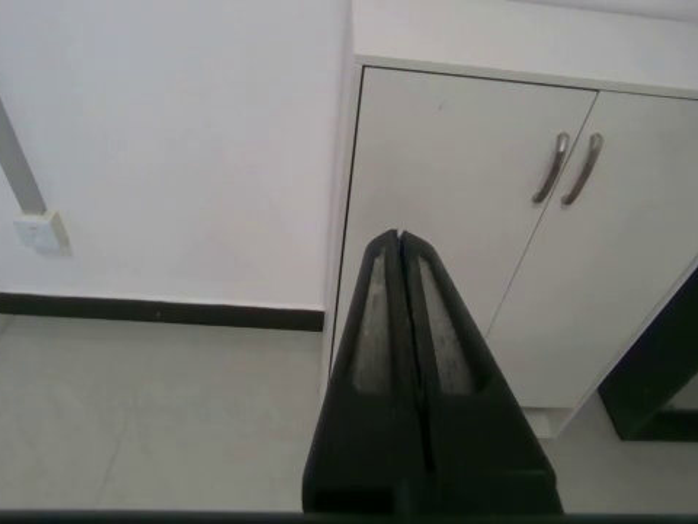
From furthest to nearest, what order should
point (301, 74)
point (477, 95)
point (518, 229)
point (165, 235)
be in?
point (165, 235)
point (301, 74)
point (518, 229)
point (477, 95)

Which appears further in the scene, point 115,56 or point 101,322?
point 101,322

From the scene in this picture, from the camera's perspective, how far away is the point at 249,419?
0.82m

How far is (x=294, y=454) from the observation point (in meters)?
0.78

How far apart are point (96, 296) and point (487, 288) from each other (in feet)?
2.35

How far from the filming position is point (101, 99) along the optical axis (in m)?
0.64

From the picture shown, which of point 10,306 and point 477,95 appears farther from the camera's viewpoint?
point 10,306

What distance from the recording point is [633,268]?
0.55 m

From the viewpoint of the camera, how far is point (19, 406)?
799 millimetres

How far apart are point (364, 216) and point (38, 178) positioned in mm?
545

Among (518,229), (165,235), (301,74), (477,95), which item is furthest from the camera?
(165,235)

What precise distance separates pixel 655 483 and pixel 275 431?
0.67 m

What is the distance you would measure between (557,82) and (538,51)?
5.1 centimetres

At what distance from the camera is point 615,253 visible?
20.86 inches

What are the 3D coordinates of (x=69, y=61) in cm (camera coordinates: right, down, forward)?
(-35.3, -25.2, 60.7)

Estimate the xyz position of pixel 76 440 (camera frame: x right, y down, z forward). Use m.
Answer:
(-0.439, 0.287, 0.767)

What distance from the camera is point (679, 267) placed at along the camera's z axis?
54.5 centimetres

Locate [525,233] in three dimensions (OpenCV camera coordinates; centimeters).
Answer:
(18.9, -3.1, 50.6)

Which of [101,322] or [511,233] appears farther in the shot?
[101,322]

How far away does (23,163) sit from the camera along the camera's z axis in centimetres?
69.9

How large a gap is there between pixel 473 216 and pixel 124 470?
656 mm

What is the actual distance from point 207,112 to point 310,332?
0.47m

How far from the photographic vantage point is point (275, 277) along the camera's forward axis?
86.5cm
